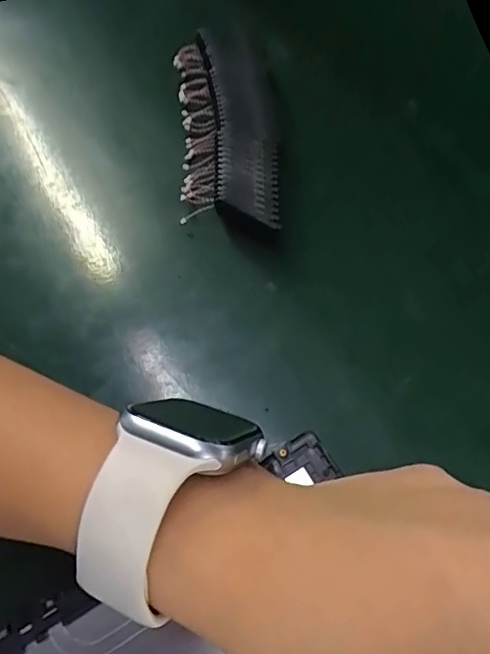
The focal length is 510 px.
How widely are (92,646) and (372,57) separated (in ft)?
1.189

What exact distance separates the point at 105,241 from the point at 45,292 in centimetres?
4.4

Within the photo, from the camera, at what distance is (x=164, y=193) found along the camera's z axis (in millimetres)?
294

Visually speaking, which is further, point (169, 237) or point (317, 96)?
point (317, 96)

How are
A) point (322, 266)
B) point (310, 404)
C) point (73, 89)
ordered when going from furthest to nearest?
point (73, 89) > point (322, 266) > point (310, 404)

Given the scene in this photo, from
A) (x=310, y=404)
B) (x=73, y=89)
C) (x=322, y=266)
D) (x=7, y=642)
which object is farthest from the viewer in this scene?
(x=73, y=89)

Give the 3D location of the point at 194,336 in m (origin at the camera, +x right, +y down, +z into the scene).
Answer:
(-0.025, 0.005, 0.260)

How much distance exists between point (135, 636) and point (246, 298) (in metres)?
0.159

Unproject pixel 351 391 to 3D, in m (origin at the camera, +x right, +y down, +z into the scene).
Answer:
(0.051, 0.031, 0.248)

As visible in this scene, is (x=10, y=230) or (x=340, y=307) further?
(x=10, y=230)

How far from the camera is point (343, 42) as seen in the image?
13.21 inches

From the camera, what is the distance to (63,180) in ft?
1.006

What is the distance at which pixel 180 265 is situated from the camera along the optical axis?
0.281 metres

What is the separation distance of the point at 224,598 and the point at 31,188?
0.262 metres

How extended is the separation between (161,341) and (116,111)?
0.221 meters

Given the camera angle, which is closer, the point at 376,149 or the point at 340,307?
the point at 340,307

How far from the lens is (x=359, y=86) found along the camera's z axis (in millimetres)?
336

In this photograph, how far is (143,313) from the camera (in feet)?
0.876

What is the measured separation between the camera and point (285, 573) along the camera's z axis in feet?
0.447

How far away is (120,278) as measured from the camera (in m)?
0.281

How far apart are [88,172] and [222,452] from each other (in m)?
0.221

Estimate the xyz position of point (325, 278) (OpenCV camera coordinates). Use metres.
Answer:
(0.042, -0.026, 0.270)

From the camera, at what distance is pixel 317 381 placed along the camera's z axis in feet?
0.825
